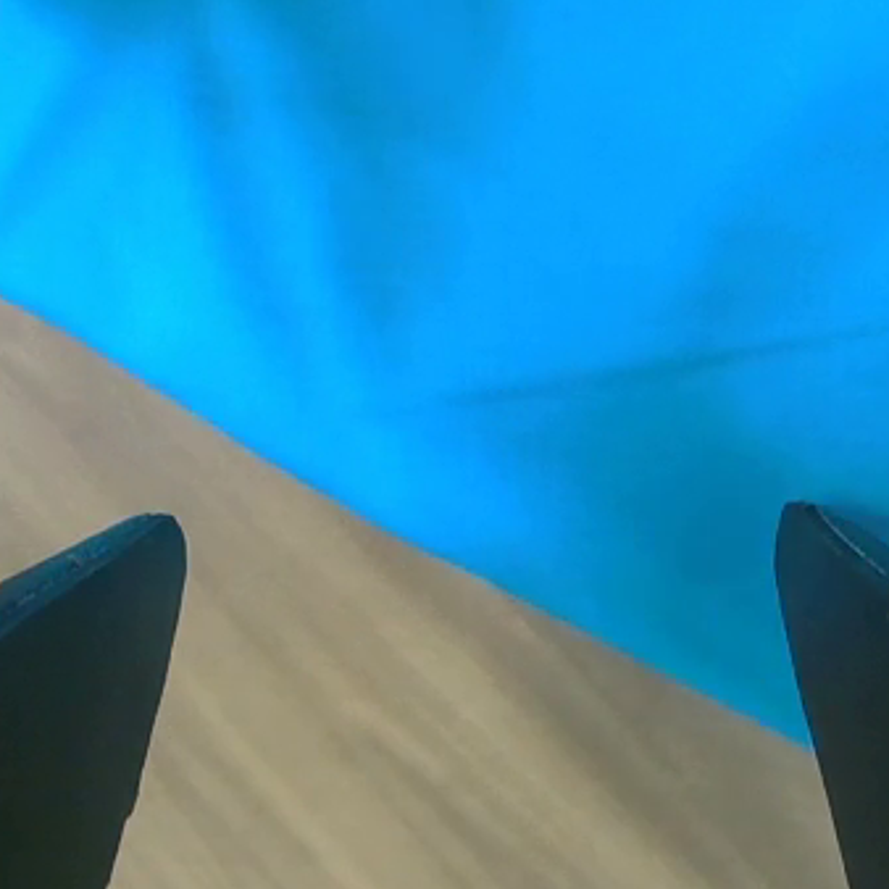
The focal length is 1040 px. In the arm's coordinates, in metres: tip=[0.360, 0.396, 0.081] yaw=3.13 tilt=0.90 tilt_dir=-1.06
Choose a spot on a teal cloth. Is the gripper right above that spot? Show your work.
Teal cloth: pixel (574, 145)
Where the gripper would land: (608, 478)
Offset right in the image ≈ -0.004 m
Offset up in the image ≈ 0.057 m
Image right, in the arm's axes = (cos(yaw), sin(yaw)) = (cos(3.13), sin(3.13)) = (-1.000, 0.012)
Image up, in the arm's axes = (-sin(yaw), cos(yaw)) = (-0.012, -1.000)
Move = offset right · image right + offset up · image up = -0.004 · (-1.000, 0.012) + 0.057 · (-0.012, -1.000) = (0.003, -0.057) m
Goal = tip + move = (0.360, 0.396) + (0.003, -0.057) = (0.363, 0.339) m
Distance to move = √(0.003² + (-0.057)²) = 0.057 m
Lined up (within 0.02 m)? 0.057 ≥ 0.02, so no
